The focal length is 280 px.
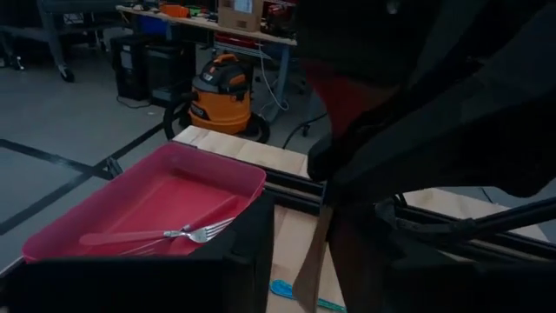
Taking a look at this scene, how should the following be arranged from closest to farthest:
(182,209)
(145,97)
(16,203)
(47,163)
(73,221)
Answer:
(73,221) < (182,209) < (16,203) < (47,163) < (145,97)

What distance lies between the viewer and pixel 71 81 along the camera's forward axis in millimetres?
2824

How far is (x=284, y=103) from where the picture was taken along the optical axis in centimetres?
307.3

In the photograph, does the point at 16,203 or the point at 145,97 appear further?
the point at 145,97

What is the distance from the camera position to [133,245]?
368 millimetres

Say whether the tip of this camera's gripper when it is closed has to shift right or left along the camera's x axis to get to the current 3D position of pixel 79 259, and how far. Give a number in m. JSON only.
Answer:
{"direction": "left", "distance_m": 0.035}

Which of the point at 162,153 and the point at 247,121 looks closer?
the point at 162,153

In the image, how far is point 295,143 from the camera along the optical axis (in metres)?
2.499

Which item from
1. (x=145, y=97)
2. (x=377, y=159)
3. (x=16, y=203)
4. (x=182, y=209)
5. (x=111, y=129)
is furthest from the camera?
(x=145, y=97)

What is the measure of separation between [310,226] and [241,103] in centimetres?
180.4

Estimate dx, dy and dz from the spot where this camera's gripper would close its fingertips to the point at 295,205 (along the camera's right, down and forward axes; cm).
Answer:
(1.7, 6.0, 36.9)

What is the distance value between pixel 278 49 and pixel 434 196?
2.894 meters

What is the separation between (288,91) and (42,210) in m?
2.661

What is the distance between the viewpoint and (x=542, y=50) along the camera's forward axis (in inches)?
3.01

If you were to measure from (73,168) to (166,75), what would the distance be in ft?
3.637

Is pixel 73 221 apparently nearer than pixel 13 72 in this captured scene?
Yes

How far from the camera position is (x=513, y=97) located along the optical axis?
0.242 feet

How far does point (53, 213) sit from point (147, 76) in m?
1.546

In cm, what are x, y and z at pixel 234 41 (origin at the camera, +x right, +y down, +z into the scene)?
(-63.4, -163.4, 388.7)

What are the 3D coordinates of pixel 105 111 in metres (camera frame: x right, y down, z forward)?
(-1.510, -0.412, 2.418)

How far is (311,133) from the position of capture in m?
2.695

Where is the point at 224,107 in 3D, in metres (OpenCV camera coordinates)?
(-0.409, -0.383, 2.081)

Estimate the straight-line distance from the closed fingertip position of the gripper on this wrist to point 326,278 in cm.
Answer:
30.6

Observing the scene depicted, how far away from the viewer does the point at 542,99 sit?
0.073m

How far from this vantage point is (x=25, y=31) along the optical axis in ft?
8.925

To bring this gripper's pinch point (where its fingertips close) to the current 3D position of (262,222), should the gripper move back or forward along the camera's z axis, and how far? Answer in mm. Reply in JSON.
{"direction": "back", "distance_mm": 33}

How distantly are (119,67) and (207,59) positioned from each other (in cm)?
118.5
